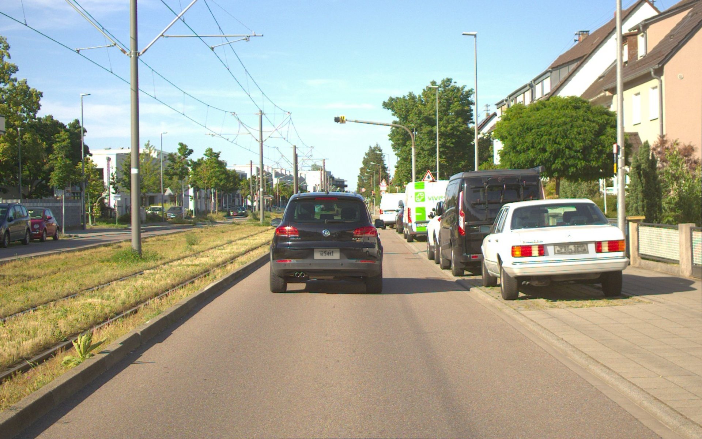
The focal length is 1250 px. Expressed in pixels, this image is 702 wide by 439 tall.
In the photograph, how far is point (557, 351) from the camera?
1250cm

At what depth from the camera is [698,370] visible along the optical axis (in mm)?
10731

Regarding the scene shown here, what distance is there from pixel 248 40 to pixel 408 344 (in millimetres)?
20698

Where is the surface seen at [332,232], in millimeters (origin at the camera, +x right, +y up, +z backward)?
(-245, -267, -19347)

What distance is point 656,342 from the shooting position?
12.8m

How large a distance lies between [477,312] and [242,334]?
4007mm

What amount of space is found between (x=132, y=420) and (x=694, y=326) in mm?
7696

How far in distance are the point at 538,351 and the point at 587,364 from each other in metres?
1.04

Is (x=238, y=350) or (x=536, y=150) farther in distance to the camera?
(x=536, y=150)

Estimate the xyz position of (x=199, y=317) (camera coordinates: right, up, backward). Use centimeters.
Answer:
(-192, -131, -1607)

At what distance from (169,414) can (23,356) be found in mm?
3799

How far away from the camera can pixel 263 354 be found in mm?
12277

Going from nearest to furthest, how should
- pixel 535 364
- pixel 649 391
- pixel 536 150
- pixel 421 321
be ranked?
pixel 649 391
pixel 535 364
pixel 421 321
pixel 536 150

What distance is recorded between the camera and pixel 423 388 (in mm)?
10059

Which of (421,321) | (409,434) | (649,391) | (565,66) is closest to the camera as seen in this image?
(409,434)

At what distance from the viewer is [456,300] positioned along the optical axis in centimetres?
1907

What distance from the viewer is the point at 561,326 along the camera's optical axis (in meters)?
14.5

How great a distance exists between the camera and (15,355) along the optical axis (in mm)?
12077

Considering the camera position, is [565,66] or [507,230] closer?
[507,230]

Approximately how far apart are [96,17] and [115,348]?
2186cm

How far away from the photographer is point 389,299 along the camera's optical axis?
1912 centimetres

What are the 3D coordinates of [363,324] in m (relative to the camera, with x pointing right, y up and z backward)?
(0.18, -1.31, -15.11)

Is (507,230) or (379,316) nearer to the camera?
(379,316)
